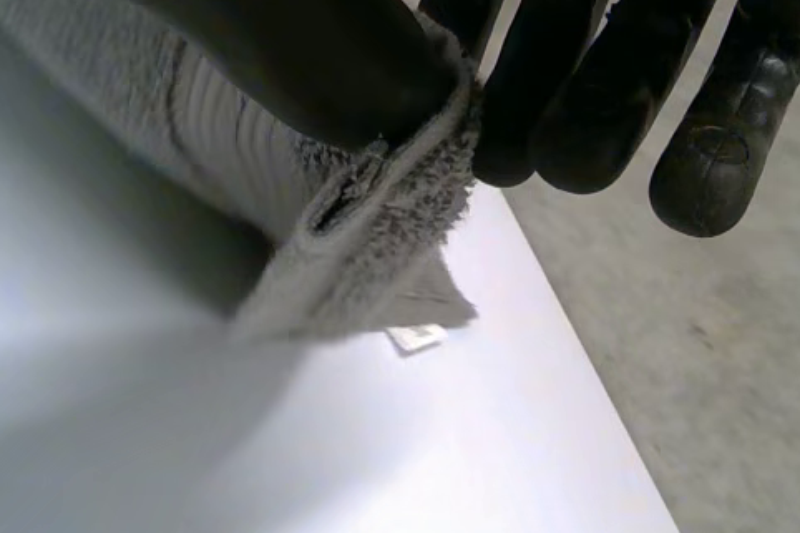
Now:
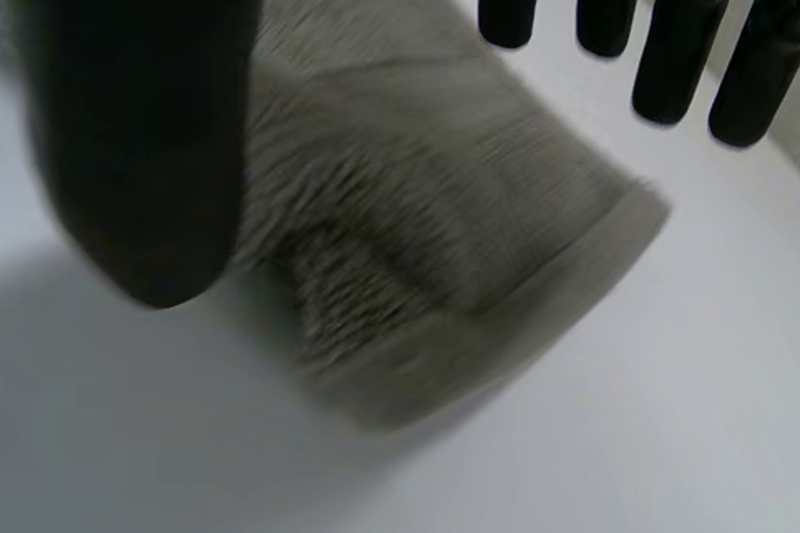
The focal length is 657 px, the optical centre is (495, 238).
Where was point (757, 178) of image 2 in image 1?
[577, 429]
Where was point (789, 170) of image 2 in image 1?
[615, 428]
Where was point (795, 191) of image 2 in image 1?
[614, 451]
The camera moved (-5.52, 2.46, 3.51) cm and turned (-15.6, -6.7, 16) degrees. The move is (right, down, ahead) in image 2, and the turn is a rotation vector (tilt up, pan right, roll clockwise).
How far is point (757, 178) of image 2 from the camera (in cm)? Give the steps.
Same point in image 1: (577, 429)
Lens distortion: small
Without the rotation = (577, 429) rotated by (15.6, 6.7, -16) degrees = (676, 209)
Shift in x = 676 - 757 = -81 px
Pixels from centre = 676 - 495 = 181 px
Depth = (focal length · move right - pixels from centre · move ahead) / shift = (657 · (-5.52) - 181 · 3.51) / (-81) = (-3626.64 - 635.31) / (-81) = -4261.95 / (-81) = 52.6 cm
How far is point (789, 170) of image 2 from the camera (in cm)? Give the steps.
Same point in image 1: (615, 428)
Lens distortion: small
Without the rotation = (615, 428) rotated by (15.6, 6.7, -16) degrees = (714, 199)
Shift in x = 714 - 789 = -75 px
Pixels from centre = 714 - 495 = 219 px
Depth = (focal length · move right - pixels from centre · move ahead) / shift = (657 · (-5.52) - 219 · 3.51) / (-75) = (-3626.64 - 768.69) / (-75) = -4395.33 / (-75) = 58.6 cm
